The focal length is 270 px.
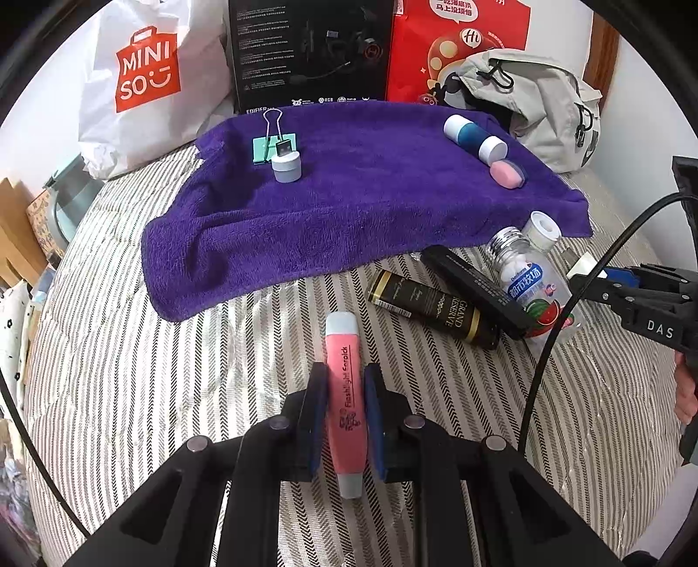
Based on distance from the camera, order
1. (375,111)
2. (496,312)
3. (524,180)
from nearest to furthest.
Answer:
(496,312) < (524,180) < (375,111)

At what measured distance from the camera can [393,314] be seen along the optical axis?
0.145m

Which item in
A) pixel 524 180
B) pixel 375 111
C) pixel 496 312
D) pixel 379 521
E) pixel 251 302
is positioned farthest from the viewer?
pixel 375 111

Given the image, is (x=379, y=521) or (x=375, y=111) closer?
(x=379, y=521)

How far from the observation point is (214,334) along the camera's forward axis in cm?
13.6

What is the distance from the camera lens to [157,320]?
138 millimetres

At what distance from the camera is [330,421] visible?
4.15 inches

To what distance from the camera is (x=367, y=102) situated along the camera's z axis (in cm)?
24.6

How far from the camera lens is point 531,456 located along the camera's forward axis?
0.099 m

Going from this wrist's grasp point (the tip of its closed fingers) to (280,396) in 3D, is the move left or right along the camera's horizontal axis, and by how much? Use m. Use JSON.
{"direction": "left", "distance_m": 0.031}

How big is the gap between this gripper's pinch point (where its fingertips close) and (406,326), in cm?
4.1

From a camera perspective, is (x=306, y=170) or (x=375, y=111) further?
(x=375, y=111)

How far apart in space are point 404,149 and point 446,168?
5.0 cm

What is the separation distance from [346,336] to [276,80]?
349 millimetres

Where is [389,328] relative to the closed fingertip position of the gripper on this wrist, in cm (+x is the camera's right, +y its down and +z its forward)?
(2.4, -2.1, 1.0)

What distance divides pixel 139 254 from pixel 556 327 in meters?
0.294

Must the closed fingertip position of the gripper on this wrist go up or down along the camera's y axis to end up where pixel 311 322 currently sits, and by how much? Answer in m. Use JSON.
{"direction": "up", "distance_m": 0.024}

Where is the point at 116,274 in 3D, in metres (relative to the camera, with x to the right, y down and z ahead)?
(-0.187, -0.023, 0.158)

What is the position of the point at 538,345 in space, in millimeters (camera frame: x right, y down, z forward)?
(121, 27, 133)

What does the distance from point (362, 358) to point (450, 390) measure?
0.159ft

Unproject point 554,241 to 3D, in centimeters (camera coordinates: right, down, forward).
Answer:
(15.1, -4.4, 14.6)

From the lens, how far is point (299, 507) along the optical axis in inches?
3.60

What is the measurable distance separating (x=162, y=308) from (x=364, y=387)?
119 mm

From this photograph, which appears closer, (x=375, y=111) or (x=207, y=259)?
(x=207, y=259)

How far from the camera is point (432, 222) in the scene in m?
0.148

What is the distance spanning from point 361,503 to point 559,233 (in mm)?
217

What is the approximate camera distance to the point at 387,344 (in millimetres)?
136
